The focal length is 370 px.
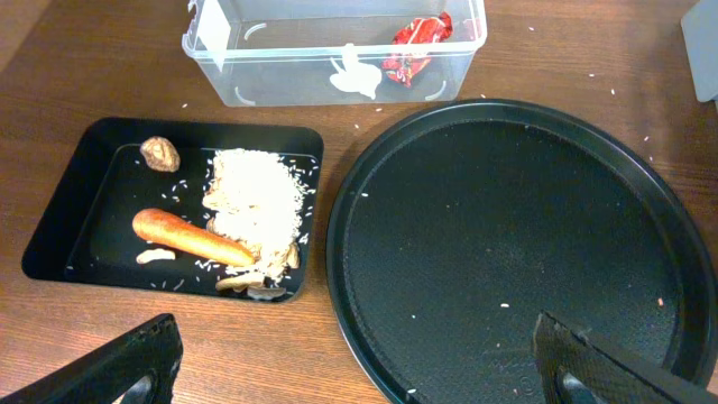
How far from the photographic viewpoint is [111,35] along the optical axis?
0.52 m

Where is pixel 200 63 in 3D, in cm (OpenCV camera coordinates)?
(-16.8, -14.6, 37.9)

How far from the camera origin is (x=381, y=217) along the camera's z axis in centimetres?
38.5

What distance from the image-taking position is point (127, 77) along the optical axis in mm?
483

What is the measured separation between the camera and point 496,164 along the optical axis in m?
0.41

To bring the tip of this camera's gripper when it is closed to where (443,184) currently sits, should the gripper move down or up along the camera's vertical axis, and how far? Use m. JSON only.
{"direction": "up", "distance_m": 0.054}

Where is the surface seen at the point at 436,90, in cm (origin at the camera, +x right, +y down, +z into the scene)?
(9.0, -13.2, 42.8)

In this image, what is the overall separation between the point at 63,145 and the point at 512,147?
1.764ft

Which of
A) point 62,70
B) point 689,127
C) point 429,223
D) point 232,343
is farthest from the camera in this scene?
point 62,70

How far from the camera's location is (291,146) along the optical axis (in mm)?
413

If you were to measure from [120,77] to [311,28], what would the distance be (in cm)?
26.5

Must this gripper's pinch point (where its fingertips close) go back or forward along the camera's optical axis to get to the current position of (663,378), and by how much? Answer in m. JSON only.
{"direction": "back", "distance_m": 0.034}

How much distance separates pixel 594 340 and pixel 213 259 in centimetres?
34.3

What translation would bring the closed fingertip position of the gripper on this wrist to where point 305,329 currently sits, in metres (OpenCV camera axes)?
(-0.051, 0.086, 0.248)

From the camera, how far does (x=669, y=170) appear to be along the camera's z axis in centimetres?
40.5

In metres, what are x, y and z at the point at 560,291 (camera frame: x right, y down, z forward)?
(0.193, 0.085, 0.350)

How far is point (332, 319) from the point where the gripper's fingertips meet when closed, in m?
0.27

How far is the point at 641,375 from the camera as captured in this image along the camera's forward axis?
0.203 feet

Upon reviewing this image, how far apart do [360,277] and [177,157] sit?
24.8 cm

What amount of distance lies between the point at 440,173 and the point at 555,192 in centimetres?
12.5

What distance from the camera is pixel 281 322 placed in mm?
347

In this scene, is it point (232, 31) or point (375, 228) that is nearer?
point (375, 228)

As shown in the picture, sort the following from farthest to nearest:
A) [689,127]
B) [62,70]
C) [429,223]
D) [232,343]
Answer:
[62,70] → [689,127] → [429,223] → [232,343]

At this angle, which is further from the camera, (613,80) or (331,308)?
(613,80)

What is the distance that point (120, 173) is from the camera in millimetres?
418

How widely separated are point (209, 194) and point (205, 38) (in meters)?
0.18

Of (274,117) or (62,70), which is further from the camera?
(62,70)
